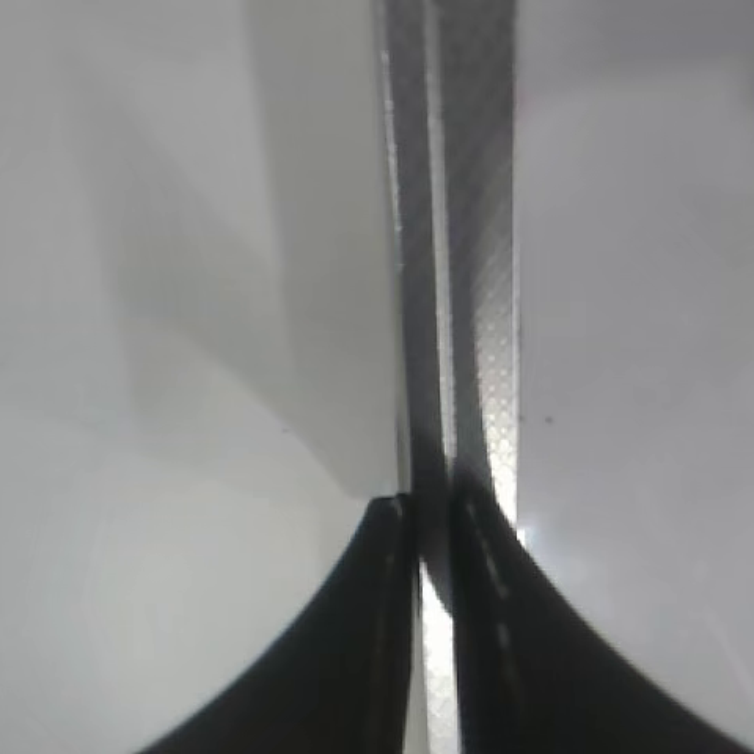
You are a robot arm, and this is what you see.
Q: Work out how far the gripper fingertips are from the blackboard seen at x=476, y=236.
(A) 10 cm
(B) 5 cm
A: (B) 5 cm
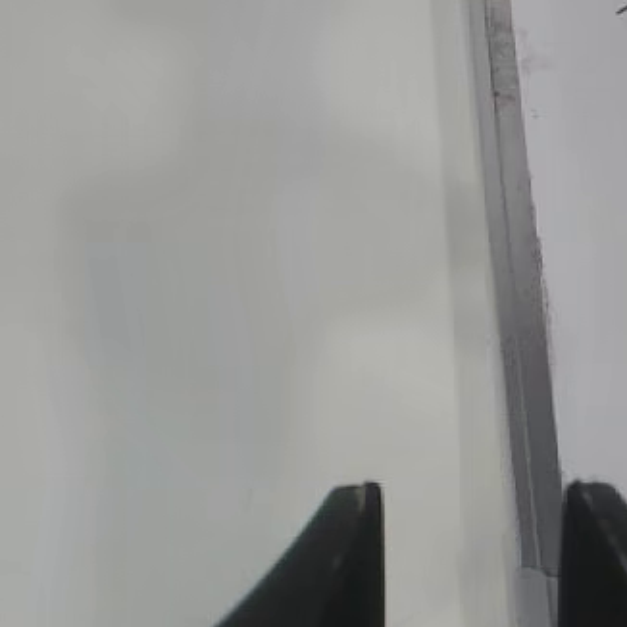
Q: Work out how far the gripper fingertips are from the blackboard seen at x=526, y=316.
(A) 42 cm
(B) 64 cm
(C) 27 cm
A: (C) 27 cm
